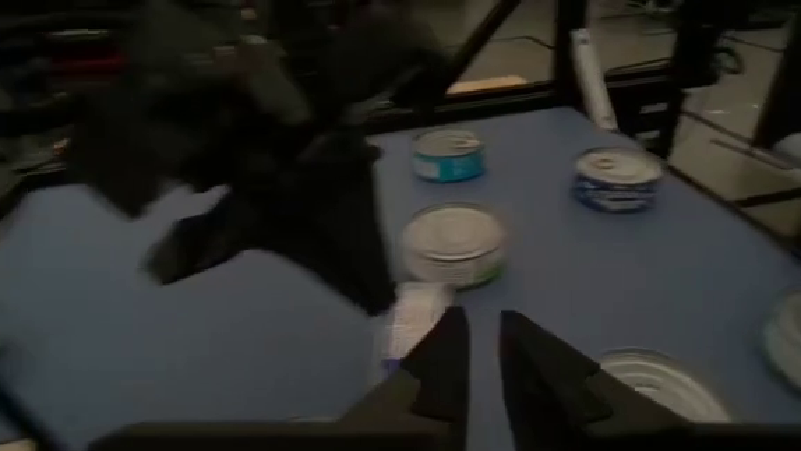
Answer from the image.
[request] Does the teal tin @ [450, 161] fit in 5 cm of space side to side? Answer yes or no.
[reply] No
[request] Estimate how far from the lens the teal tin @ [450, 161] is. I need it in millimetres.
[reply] About 496 mm
